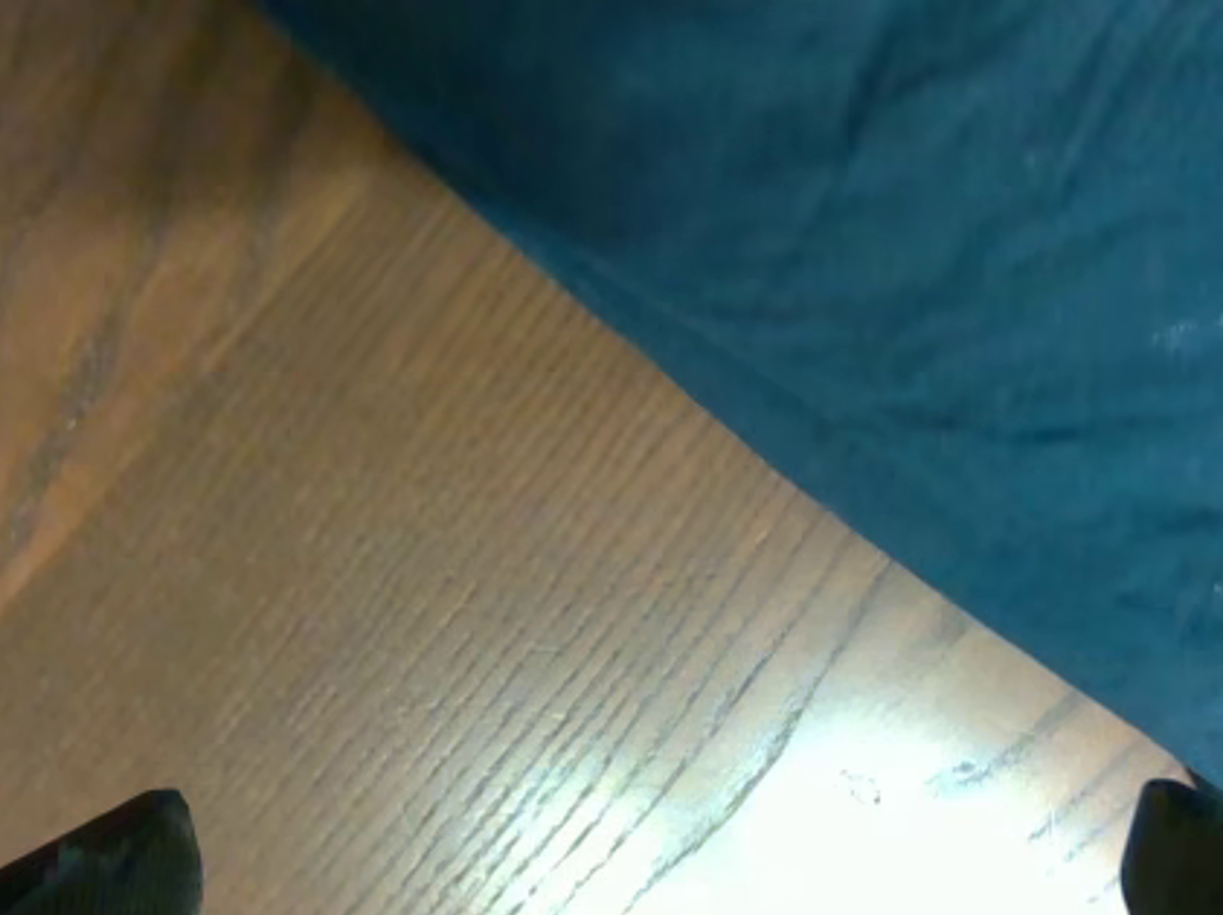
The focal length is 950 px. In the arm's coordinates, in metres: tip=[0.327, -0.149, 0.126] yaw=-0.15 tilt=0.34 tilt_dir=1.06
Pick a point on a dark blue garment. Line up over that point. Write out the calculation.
Dark blue garment: at (1105, 271)
Where the gripper would land: (586, 605)
Gap right in the picture ≈ 0.115 m
Gap up in the picture ≈ 0.078 m
Picture right, in the arm's axes = (cos(yaw), sin(yaw)) = (cos(-0.15), sin(-0.15)) = (0.989, -0.149)
Picture up, in the arm's axes = (-sin(yaw), cos(yaw)) = (0.149, 0.989)
Move = gap right × picture right + gap up × picture up = 0.115 × (0.989, -0.149) + 0.078 × (0.149, 0.989) = (0.125, 0.060) m
Goal = tip + move = (0.327, -0.149) + (0.125, 0.060) = (0.452, -0.089) m
Length of the move = √(0.125² + 0.060²) = 0.139 m
Lined up before the move (within 0.02 m)? 0.139 ≥ 0.02, so no
